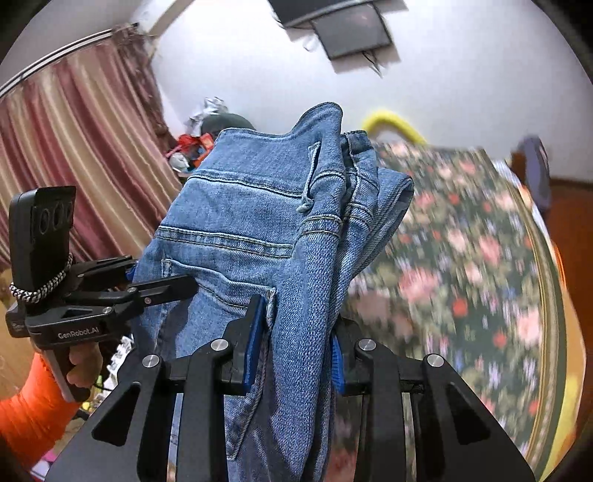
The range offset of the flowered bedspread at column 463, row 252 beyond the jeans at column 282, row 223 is 17 centimeters.
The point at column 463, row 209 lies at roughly 38 centimeters from the camera.
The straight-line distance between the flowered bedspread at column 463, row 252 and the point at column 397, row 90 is 124 centimeters.
